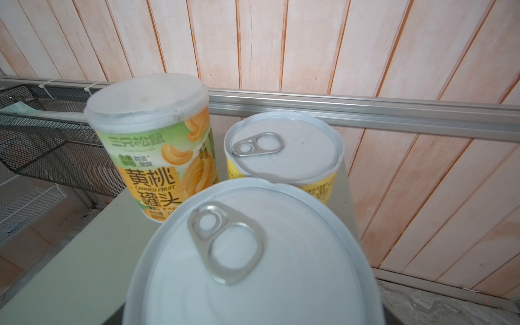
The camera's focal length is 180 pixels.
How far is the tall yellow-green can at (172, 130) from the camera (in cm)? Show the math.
Actual span ≈ 6.7 cm
Edge pixels: (115, 165), (208, 109)
Apparent span = √((208 - 115)² + (165 - 109)²) = 109 px
Depth = focal length × actual span / apparent span = 180 × 6.7 / 109 = 11.1 cm
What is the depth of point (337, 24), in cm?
23.5
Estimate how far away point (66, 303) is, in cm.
10.8
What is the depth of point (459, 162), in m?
0.285
